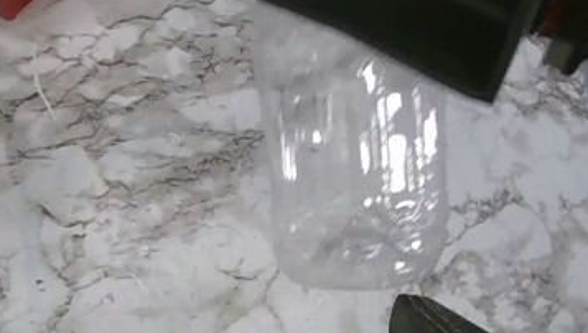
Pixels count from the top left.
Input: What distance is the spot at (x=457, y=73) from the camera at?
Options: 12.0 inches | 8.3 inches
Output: 8.3 inches
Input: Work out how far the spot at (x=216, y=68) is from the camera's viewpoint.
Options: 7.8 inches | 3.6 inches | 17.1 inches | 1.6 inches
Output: 17.1 inches
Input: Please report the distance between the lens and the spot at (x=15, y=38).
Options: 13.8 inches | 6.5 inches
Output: 13.8 inches
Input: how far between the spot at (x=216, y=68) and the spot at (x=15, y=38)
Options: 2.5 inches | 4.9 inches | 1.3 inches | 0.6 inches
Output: 4.9 inches
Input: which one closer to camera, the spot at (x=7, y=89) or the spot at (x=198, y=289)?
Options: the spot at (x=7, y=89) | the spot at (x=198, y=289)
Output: the spot at (x=7, y=89)
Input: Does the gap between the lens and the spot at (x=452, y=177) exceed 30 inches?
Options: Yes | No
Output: No
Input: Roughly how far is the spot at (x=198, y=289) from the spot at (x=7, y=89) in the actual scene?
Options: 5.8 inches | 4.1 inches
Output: 5.8 inches
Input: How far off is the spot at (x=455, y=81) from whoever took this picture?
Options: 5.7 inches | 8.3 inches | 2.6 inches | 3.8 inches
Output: 8.3 inches
